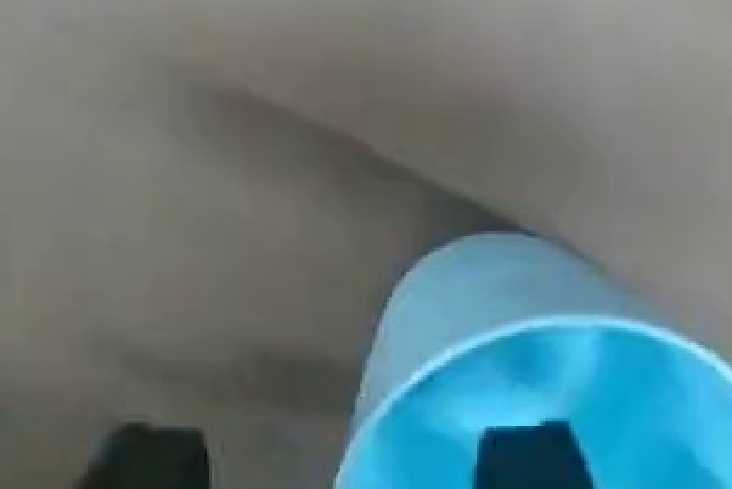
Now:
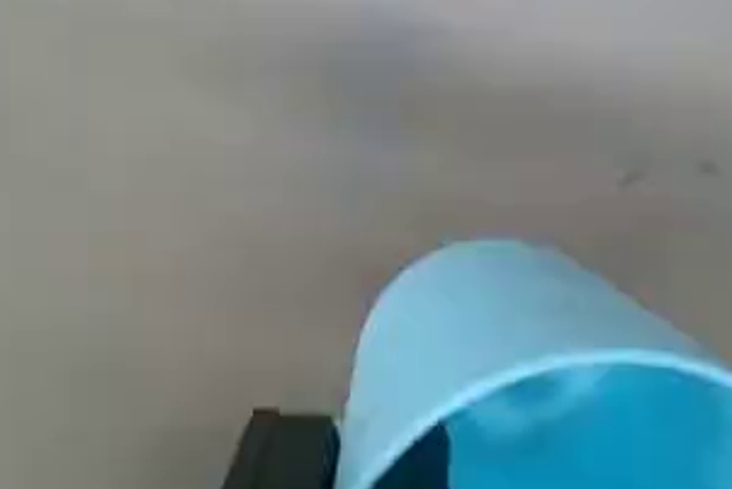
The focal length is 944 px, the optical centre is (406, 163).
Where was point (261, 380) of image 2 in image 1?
out of view
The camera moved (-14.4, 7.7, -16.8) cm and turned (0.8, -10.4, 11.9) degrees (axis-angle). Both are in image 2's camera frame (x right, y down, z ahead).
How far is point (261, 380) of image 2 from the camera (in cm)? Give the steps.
In image 1: out of view, so can't triangulate
Depth ≈ 44.5 cm
